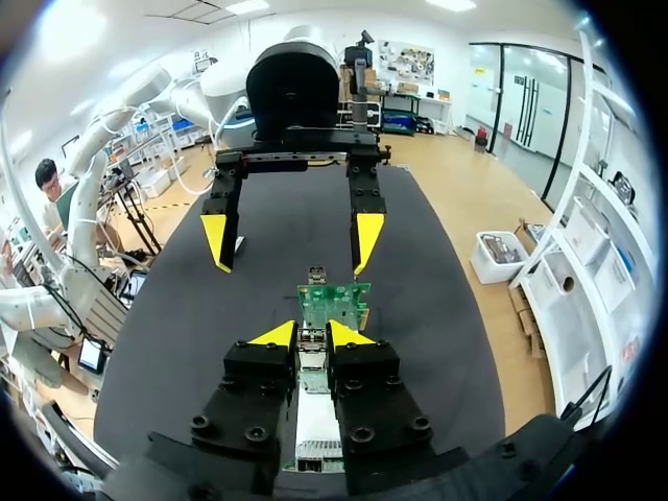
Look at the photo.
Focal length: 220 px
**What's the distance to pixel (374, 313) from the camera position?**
I'd say 31.7 cm.

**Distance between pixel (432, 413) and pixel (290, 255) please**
Looks like 35.9 cm.

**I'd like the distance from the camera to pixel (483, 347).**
I'd say 24.1 cm.

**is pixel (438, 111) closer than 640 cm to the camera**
Yes.

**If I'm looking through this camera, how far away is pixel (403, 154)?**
Close to 262.0 cm.

